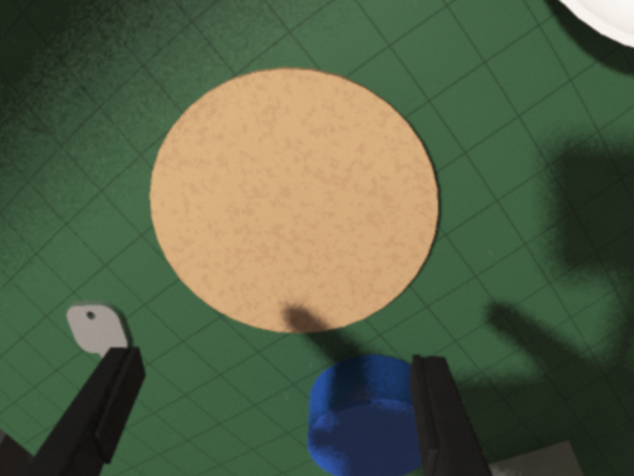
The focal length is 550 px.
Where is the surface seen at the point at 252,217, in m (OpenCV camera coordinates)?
(-0.021, -0.007, 0.178)

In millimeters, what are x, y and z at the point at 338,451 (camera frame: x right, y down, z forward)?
(8, 82, 198)

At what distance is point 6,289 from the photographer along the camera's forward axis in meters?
0.202

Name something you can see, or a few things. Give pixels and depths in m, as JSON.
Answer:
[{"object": "cylinder", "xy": [363, 419], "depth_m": 0.189}, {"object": "key", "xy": [97, 325], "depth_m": 0.203}, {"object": "coaster", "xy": [293, 199], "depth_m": 0.175}]

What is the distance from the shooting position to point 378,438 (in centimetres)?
19.4

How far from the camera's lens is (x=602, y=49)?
15.1 centimetres

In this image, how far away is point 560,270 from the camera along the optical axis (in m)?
0.189

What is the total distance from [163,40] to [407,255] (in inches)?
4.17

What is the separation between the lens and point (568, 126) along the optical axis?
164 mm

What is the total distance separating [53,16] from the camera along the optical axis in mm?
152

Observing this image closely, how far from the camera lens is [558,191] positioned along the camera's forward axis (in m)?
0.174

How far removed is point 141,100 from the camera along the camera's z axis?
16.5 centimetres
